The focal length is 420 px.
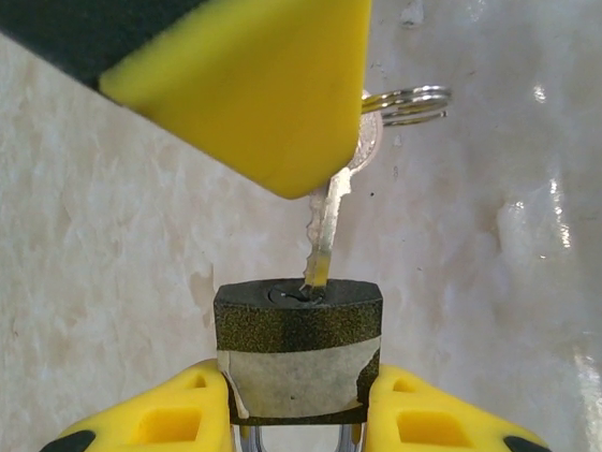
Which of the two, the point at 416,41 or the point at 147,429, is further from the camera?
the point at 416,41

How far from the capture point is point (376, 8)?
0.730 ft

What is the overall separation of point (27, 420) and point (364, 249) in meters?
0.446

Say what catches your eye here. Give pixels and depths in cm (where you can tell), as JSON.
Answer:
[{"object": "key ring", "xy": [410, 103]}, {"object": "black padlock", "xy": [298, 345], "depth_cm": 7.6}]

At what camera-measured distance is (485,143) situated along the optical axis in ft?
0.639

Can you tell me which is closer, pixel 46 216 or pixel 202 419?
pixel 202 419

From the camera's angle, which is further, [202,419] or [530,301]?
[530,301]

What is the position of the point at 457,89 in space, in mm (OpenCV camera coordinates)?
(74, -64, 201)

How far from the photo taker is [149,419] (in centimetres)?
7.1

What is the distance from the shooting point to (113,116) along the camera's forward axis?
0.349 metres

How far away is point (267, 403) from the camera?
80 mm

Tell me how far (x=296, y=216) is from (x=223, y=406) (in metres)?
0.184

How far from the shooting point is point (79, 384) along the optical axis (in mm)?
388

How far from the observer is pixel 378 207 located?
22.4cm

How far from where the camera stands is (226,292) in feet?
0.263

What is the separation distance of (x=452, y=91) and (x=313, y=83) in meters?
0.170

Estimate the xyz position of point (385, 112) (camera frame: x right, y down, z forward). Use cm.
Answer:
(1.5, -2.0, 7.4)

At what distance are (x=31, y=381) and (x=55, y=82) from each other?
311mm
